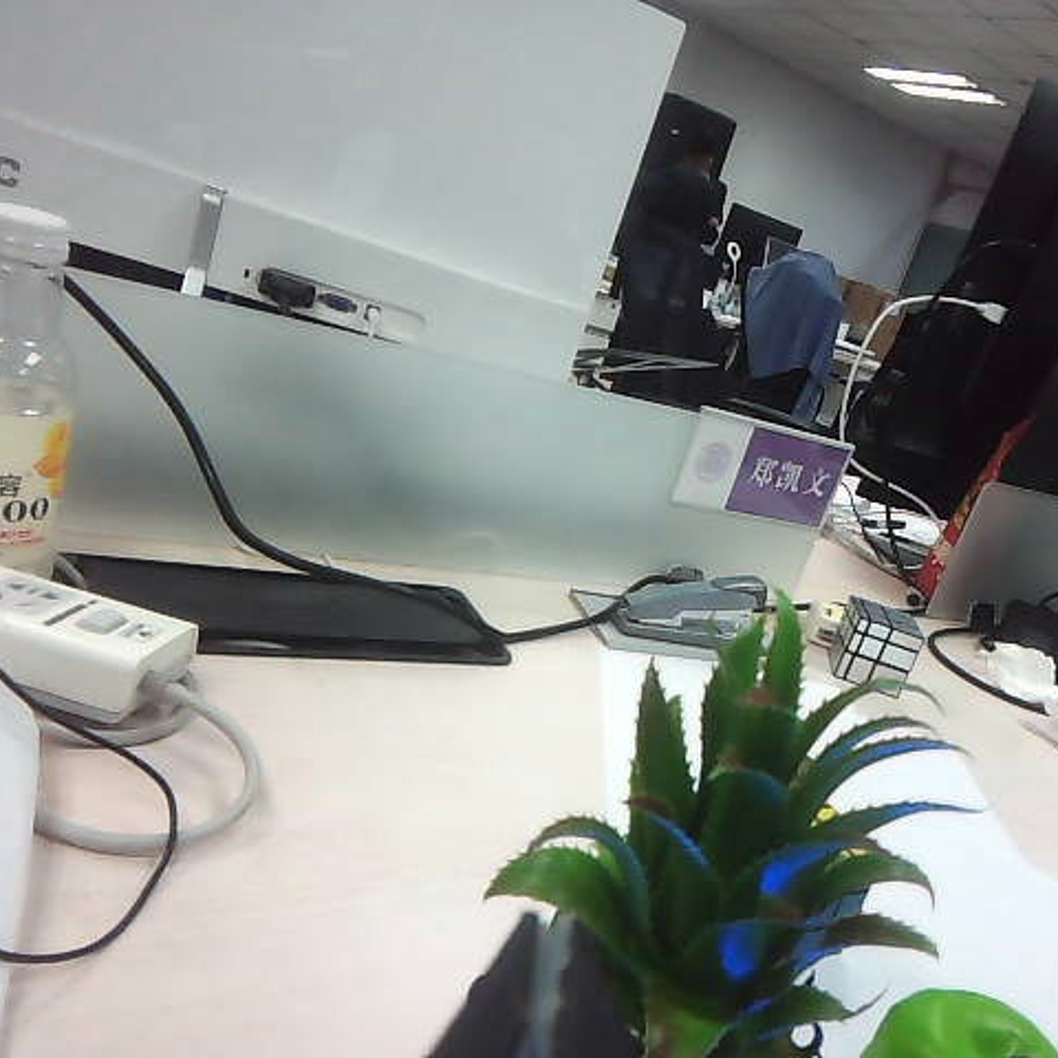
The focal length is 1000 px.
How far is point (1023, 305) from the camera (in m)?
1.218
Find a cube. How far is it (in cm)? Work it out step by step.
Pixel: (878, 644)
Edges: (839, 633), (912, 658)
Size in the image = sqrt((912 - 839)^2 + (658 - 633)^2) = 77 px
True size: about 6.2 cm
Depth = focal length * true size / size in the image = 1000 * 6.2 / 77 = 80.5 cm
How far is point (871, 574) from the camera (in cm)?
120.5
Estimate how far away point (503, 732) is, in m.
0.581
